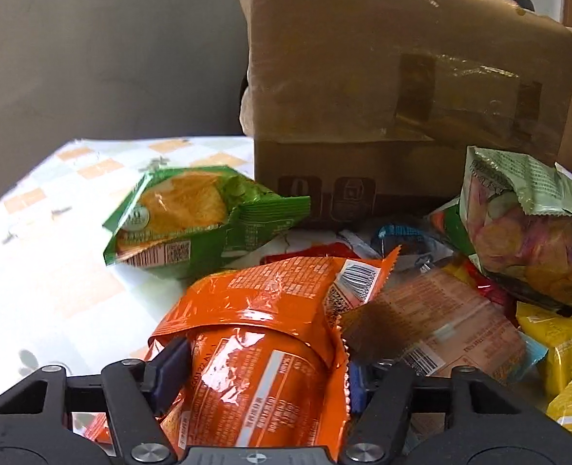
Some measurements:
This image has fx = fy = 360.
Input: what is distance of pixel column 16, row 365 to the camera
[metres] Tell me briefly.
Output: Roughly 0.190 meters from the viewpoint.
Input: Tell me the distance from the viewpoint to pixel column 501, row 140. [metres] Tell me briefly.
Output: 0.277 meters from the camera.
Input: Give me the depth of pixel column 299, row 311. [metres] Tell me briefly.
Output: 0.141 meters, roughly.
